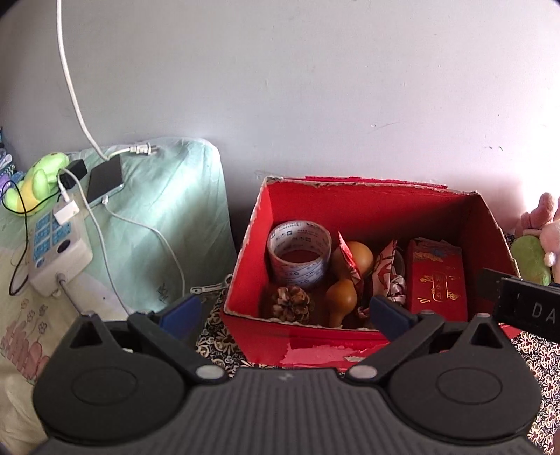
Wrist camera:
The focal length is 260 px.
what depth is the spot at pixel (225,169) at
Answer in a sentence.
In camera coordinates, the spot at pixel (225,169) has a depth of 498 millimeters.

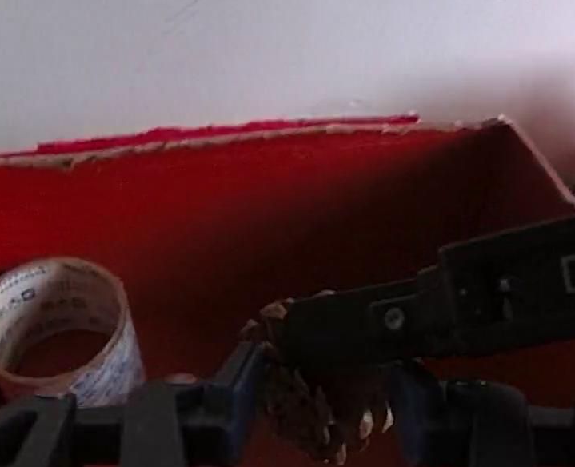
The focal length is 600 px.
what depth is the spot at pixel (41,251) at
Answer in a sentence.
In camera coordinates, the spot at pixel (41,251) has a depth of 298 millimeters.

